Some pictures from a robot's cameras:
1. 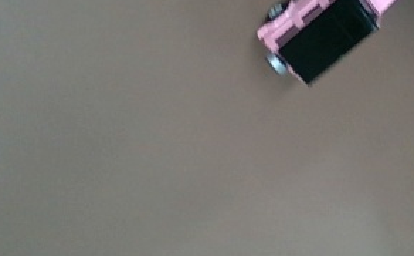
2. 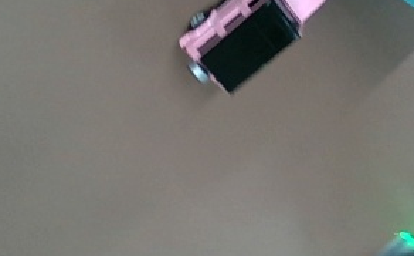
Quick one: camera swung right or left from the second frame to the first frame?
left

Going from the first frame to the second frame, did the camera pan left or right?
right

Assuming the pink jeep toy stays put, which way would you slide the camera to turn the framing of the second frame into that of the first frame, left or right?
left

